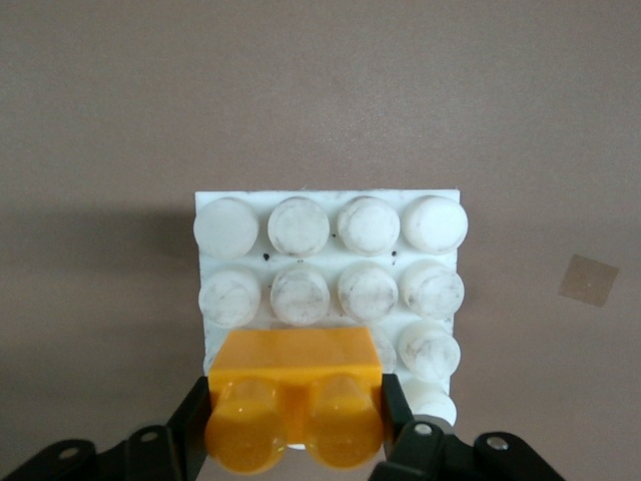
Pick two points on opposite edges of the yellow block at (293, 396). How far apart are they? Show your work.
Physical size ≈ 4.5 cm
Edges: (292, 330), (295, 443)
Size in the image = √((295 − 292)² + (443 − 330)²) = 113 px
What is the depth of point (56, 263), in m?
0.185
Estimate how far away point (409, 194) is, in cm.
18.5
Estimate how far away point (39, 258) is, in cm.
18.4
